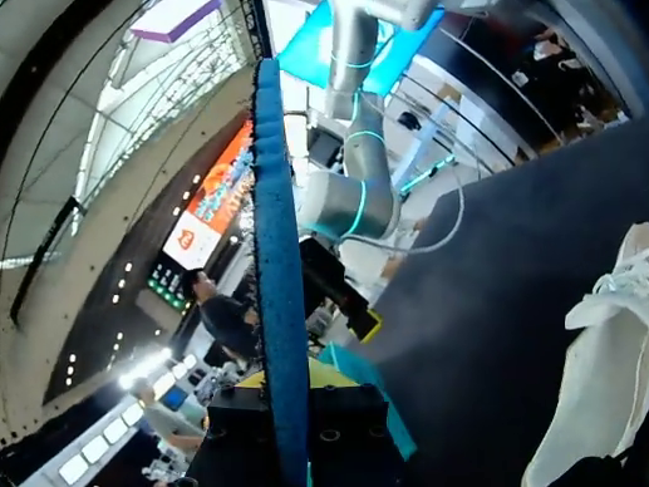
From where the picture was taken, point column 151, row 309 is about 5.96 metres away.
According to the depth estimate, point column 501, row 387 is 0.26 metres from the camera.
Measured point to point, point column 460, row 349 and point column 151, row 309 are 7.60 metres apart.
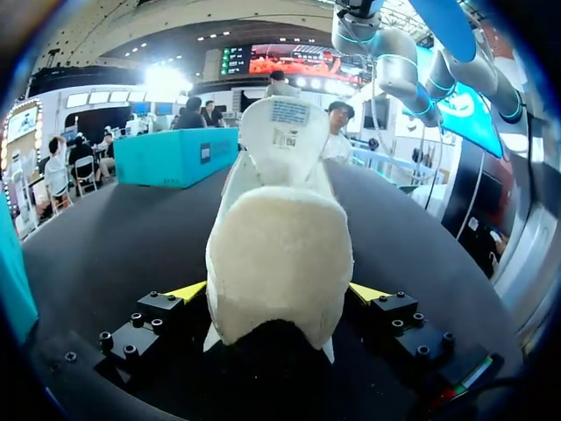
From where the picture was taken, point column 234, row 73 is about 4.97 metres away.
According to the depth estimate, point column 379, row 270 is 0.20 metres from the camera.
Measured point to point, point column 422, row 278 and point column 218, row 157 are 0.58 metres apart.
